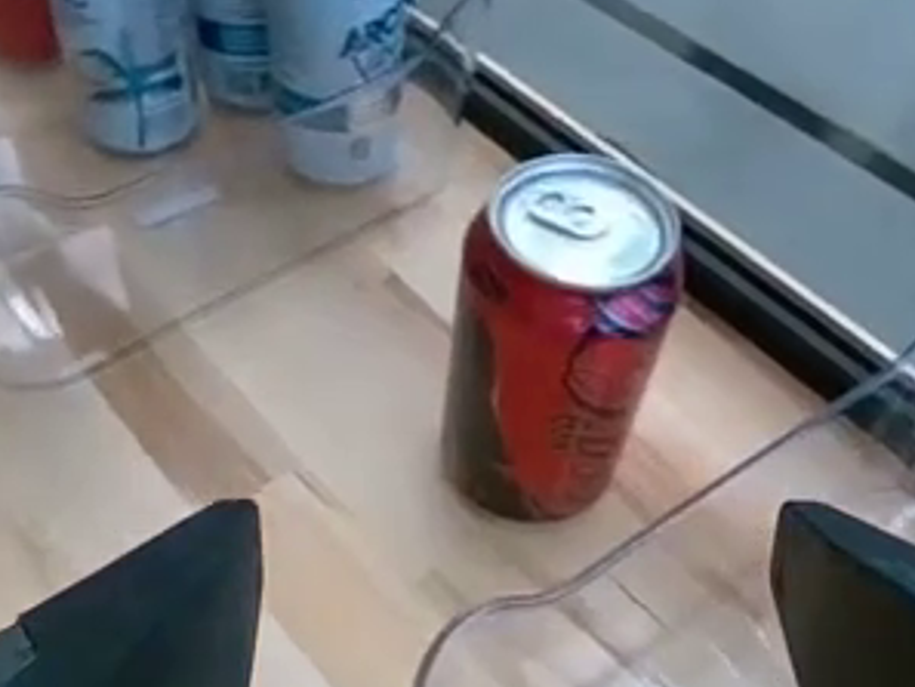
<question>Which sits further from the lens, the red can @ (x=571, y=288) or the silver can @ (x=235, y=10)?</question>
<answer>the silver can</answer>
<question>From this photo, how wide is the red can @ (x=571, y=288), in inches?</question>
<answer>I'd put it at 2.4 inches.</answer>
